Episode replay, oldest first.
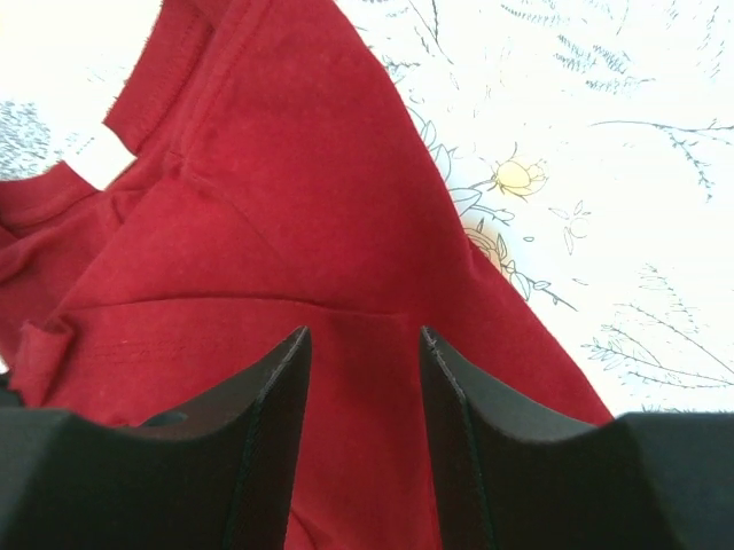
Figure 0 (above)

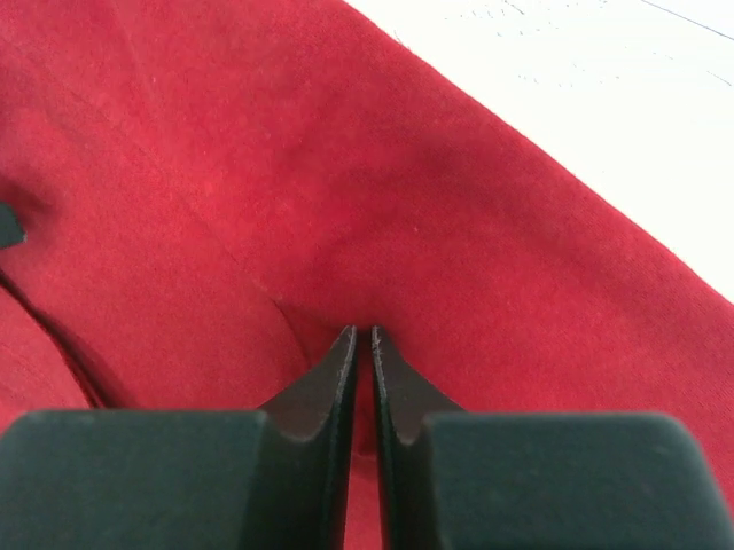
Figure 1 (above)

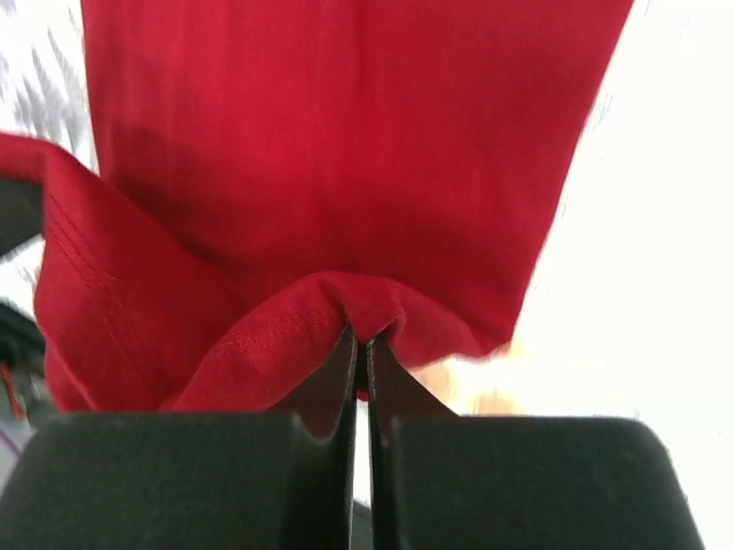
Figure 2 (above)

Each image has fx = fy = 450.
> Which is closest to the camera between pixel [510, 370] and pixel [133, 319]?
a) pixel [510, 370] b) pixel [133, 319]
b) pixel [133, 319]
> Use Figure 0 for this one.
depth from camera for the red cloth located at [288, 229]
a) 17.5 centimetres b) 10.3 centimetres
a) 17.5 centimetres
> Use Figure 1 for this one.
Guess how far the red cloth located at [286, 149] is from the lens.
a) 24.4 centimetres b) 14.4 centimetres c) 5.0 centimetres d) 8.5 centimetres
b) 14.4 centimetres
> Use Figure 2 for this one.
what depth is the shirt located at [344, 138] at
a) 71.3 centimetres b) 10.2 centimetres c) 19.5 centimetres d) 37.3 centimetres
c) 19.5 centimetres
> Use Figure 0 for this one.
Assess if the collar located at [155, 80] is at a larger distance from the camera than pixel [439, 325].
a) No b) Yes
b) Yes
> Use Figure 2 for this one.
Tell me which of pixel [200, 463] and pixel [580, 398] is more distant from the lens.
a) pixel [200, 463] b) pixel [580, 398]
b) pixel [580, 398]
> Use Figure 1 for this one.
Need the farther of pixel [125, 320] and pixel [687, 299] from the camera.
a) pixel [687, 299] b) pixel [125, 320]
b) pixel [125, 320]
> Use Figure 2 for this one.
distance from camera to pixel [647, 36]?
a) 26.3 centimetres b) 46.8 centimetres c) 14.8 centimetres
c) 14.8 centimetres
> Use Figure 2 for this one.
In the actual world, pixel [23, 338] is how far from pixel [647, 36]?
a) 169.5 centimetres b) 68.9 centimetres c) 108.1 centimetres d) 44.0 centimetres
d) 44.0 centimetres
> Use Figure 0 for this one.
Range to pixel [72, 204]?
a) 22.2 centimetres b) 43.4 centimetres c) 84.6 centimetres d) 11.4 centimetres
a) 22.2 centimetres
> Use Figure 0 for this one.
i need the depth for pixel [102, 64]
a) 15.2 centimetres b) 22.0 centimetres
b) 22.0 centimetres
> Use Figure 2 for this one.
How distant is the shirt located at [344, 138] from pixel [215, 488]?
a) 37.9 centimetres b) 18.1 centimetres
b) 18.1 centimetres
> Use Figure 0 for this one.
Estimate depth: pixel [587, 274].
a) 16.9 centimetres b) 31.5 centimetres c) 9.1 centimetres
a) 16.9 centimetres
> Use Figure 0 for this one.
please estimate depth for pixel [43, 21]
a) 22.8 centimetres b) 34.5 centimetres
a) 22.8 centimetres
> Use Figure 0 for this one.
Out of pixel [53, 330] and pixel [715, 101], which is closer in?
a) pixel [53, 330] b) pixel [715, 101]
b) pixel [715, 101]
